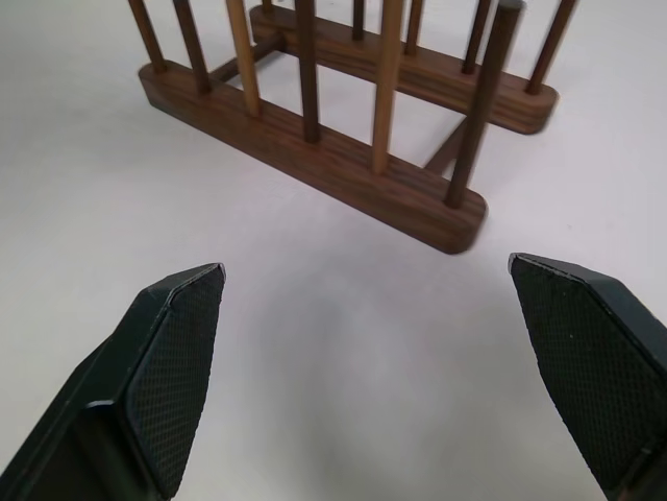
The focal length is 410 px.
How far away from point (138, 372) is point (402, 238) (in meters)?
0.14

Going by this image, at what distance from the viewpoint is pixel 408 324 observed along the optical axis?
15.4 cm

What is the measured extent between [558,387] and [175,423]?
0.07m

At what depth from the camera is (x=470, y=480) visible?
113mm

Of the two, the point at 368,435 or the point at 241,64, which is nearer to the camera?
the point at 368,435

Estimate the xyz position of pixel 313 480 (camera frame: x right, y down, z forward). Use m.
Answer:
(-0.005, 0.069, 0.122)

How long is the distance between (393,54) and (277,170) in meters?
0.09

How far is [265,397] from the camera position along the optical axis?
0.451 ft

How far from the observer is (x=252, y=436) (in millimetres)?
130

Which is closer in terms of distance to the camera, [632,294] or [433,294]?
[632,294]

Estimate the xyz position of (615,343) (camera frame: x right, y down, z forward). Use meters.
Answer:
(0.046, 0.015, 0.066)

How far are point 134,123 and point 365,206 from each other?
15.2 cm

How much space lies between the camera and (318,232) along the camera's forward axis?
185 millimetres

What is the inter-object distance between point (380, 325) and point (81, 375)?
0.11m

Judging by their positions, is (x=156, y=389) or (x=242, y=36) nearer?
(x=156, y=389)

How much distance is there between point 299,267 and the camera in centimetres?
17.3

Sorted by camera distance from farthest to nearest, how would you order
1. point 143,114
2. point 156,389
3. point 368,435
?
point 143,114 → point 368,435 → point 156,389

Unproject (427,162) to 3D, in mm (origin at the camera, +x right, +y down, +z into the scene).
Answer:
(50, -44, 206)

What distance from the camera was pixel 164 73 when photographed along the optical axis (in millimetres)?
242

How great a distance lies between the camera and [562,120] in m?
0.23

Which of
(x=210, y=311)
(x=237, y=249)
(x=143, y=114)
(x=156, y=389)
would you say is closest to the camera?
(x=156, y=389)

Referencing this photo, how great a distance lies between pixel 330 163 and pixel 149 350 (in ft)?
0.47

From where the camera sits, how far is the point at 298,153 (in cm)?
19.8
